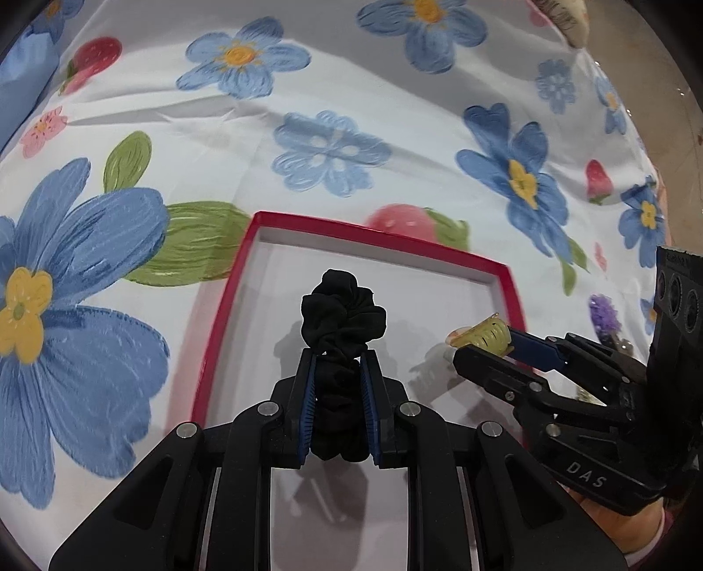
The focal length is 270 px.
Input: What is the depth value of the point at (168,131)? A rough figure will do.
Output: 18 cm
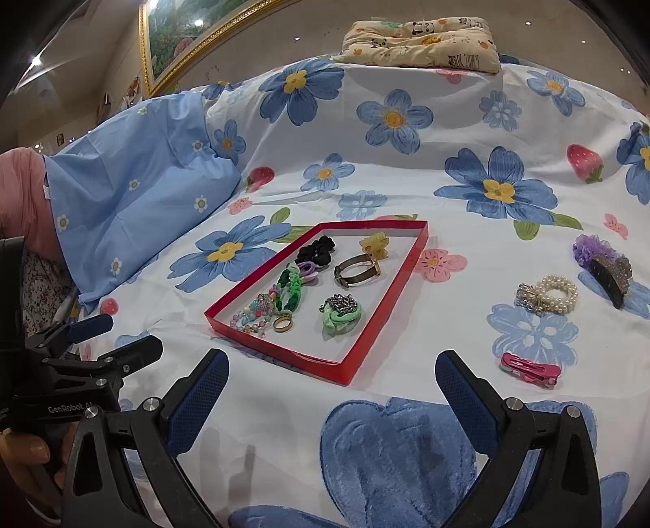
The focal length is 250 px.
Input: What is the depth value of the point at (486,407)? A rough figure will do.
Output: 6 cm
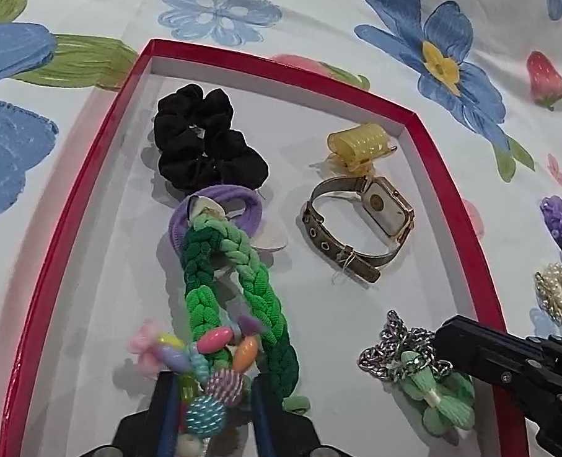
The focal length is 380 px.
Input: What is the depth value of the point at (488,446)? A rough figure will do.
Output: 15 cm
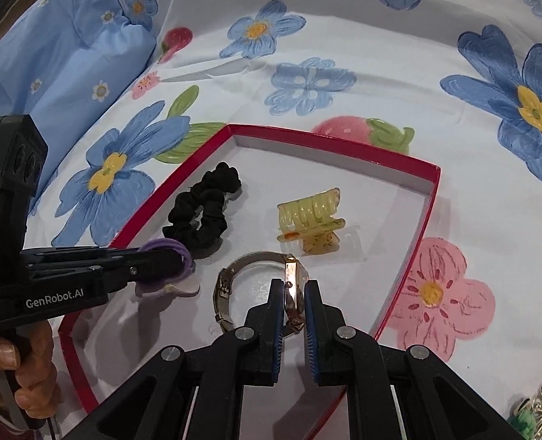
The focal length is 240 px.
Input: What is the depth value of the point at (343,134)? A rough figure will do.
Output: 20 cm
